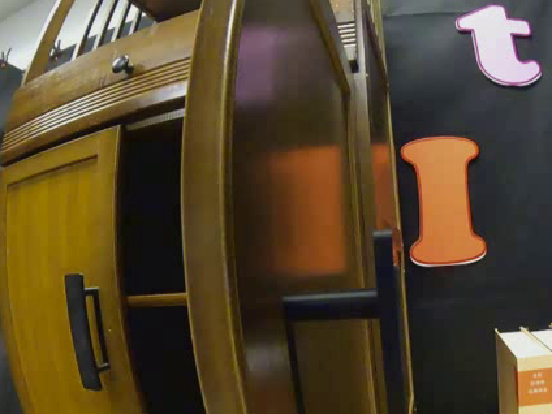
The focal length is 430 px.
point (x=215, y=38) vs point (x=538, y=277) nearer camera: Point (x=215, y=38).
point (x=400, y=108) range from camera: 91.2 cm.
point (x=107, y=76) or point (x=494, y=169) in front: Point (x=107, y=76).
